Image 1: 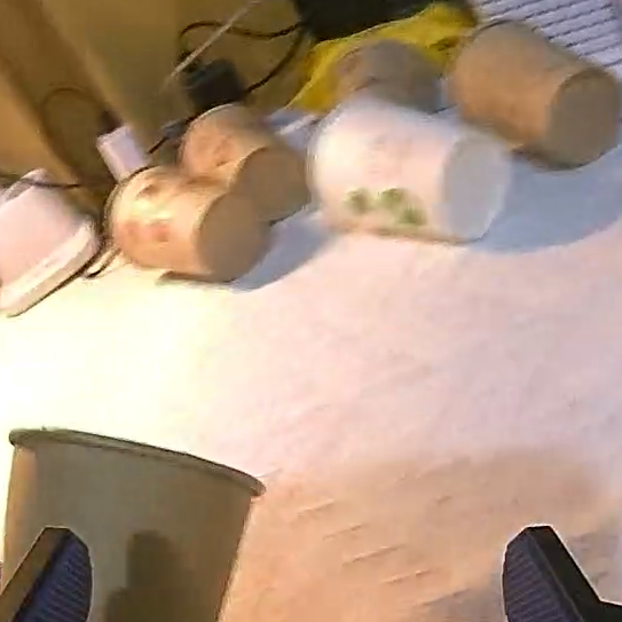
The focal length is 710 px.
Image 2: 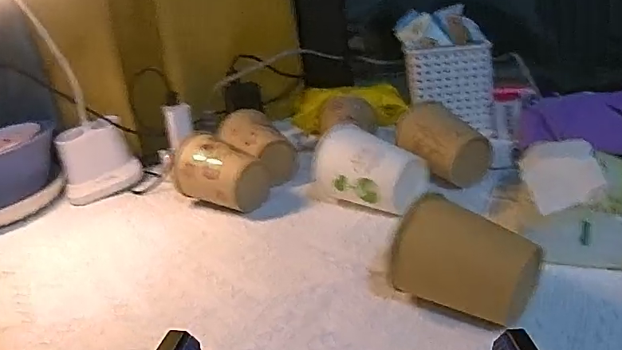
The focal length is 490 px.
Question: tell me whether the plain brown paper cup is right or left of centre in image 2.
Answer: right

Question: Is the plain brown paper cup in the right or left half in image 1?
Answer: left

